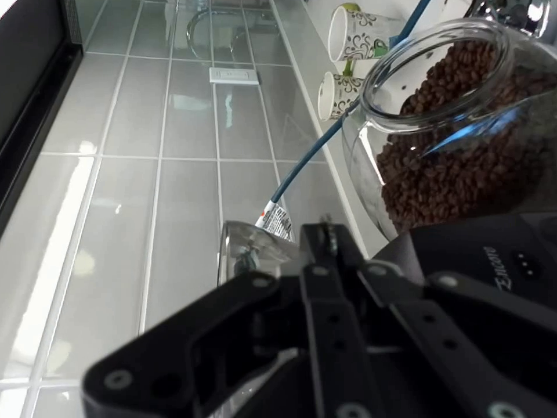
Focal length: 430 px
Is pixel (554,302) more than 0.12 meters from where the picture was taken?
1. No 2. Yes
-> 2
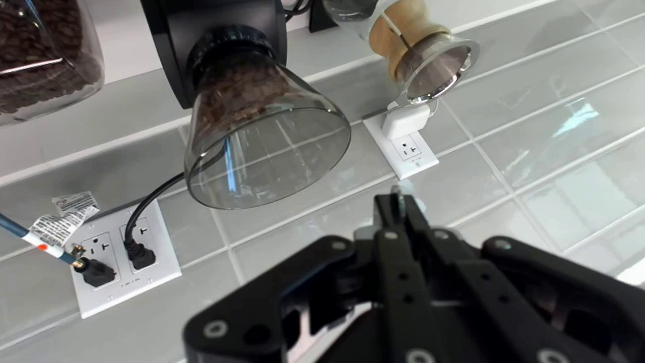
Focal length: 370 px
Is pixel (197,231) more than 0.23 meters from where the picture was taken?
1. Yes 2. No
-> 1
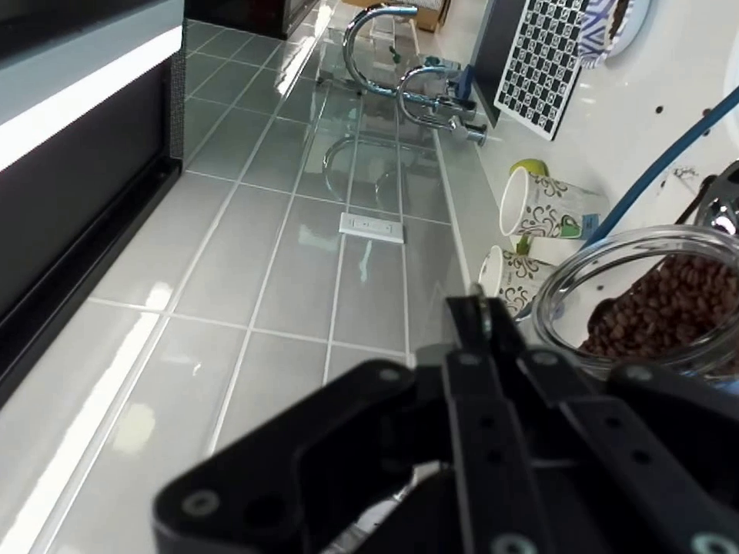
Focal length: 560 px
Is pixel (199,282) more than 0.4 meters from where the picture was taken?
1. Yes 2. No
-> 1
